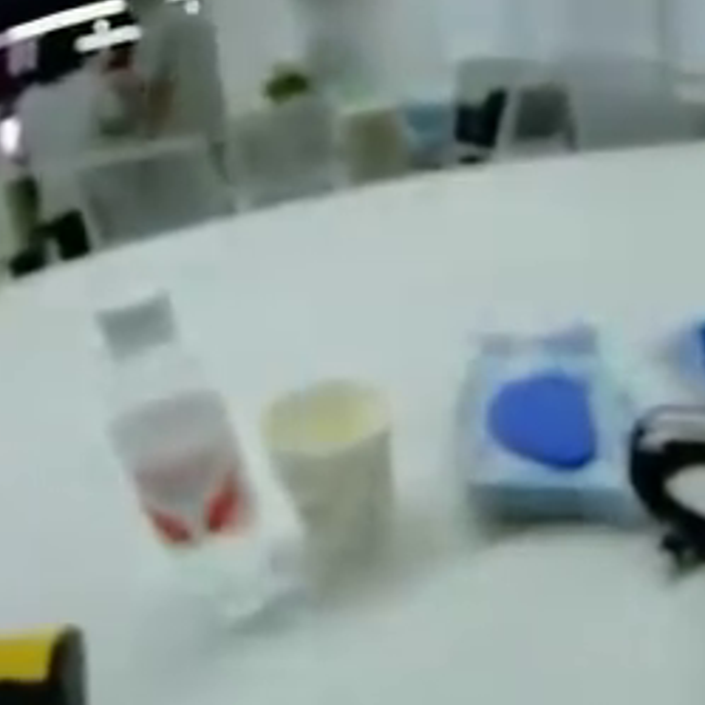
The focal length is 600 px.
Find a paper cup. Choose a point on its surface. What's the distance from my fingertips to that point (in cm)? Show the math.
Where the fingertips would meet: pixel (409, 619), depth: about 12.4 cm
Paper cup: pixel (329, 426), depth: about 31.7 cm
Ahead = object depth - fingertip depth = 31.7 - 12.4 = 19.3 cm
Right of the fingertips: about -4.6 cm
Down from the fingertips: about -3.0 cm
Total distance = sqrt(ahead^2 + right^2 + down^2) = sqrt(19.3^2 + (-4.6)^2 + (-3.0)^2) = 20.1 cm
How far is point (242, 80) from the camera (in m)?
4.988
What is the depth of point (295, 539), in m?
0.351
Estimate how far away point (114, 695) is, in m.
0.251
